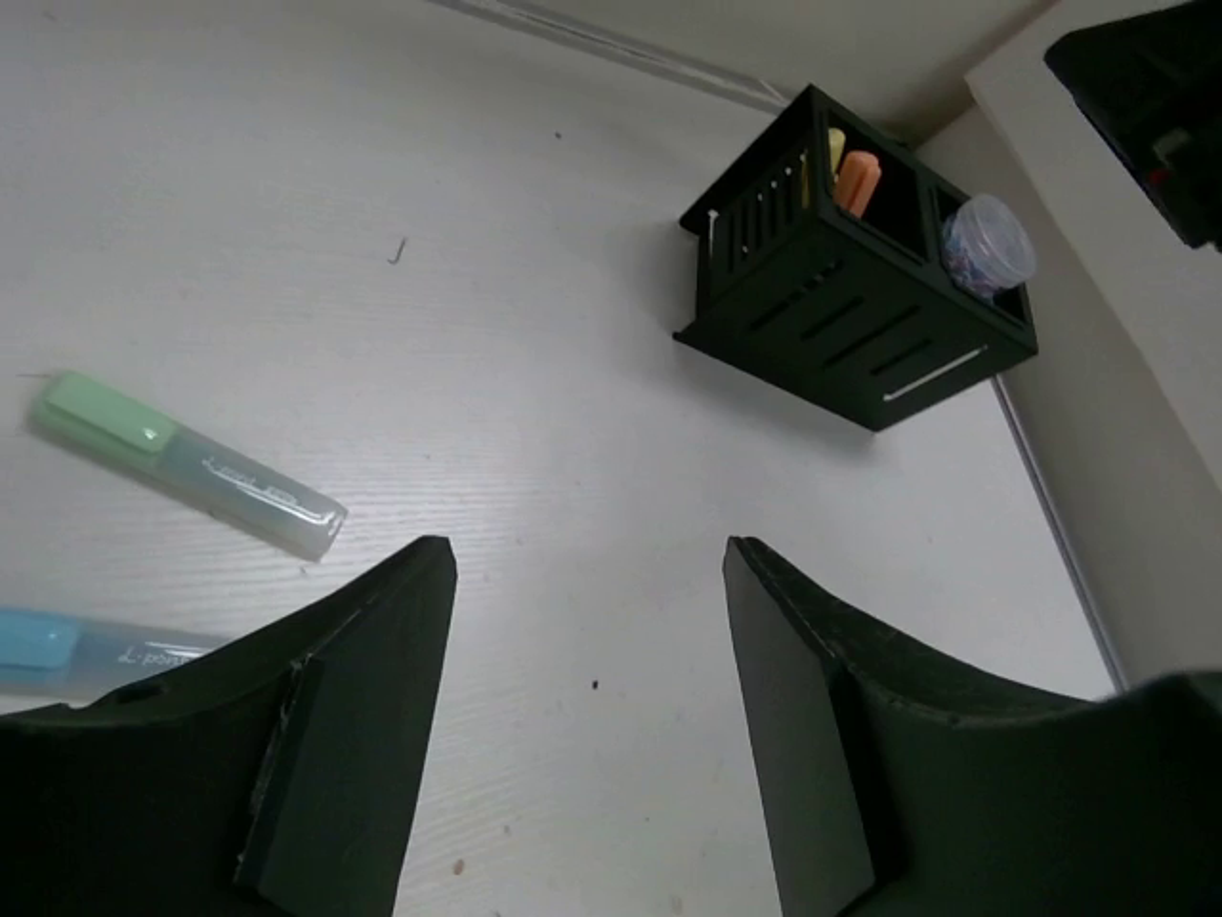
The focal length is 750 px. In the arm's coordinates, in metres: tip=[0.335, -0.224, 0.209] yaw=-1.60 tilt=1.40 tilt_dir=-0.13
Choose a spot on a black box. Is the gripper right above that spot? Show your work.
Black box: at (837, 306)
Going straight down, the gripper lands at: (347, 706)
Error right in the picture ≈ 0.222 m
Error up in the picture ≈ 0.232 m
Picture right, in the arm's axes = (cos(yaw), sin(yaw)) = (cos(-1.60), sin(-1.60)) = (-0.029, -1.000)
Picture up, in the arm's axes = (-sin(yaw), cos(yaw)) = (1.000, -0.029)
Move = error right × picture right + error up × picture up = 0.222 × (-0.029, -1.000) + 0.232 × (1.000, -0.029) = (0.226, -0.229) m
New position = tip + move = (0.335, -0.224) + (0.226, -0.229) = (0.561, -0.453) m
Length of the move = √(0.226² + (-0.229)²) = 0.322 m
Lined up (within 0.02 m)? 0.322 ≥ 0.02, so no
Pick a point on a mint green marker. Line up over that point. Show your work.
Mint green marker: at (79, 409)
Going straight down, the gripper lands at: (347, 706)
Error right in the picture ≈ -0.118 m
Error up in the picture ≈ 0.094 m
Picture right, in the arm's axes = (cos(yaw), sin(yaw)) = (cos(-1.60), sin(-1.60)) = (-0.029, -1.000)
Picture up, in the arm's axes = (-sin(yaw), cos(yaw)) = (1.000, -0.029)
Move = error right × picture right + error up × picture up = -0.118 × (-0.029, -1.000) + 0.094 × (1.000, -0.029) = (0.097, 0.115) m
New position = tip + move = (0.335, -0.224) + (0.097, 0.115) = (0.432, -0.109) m
Length of the move = √(0.097² + 0.115²) = 0.150 m
Lined up to begin with (within 0.02 m)? 0.150 ≥ 0.02, so no
